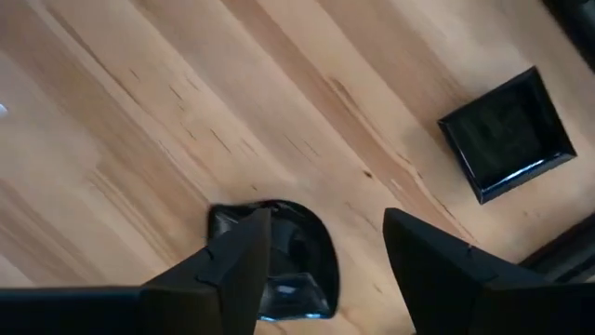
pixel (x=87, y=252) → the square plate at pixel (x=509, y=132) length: 31.4 centimeters
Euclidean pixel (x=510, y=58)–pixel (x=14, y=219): 37.2 centimeters
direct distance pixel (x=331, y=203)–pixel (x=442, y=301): 14.4 centimeters
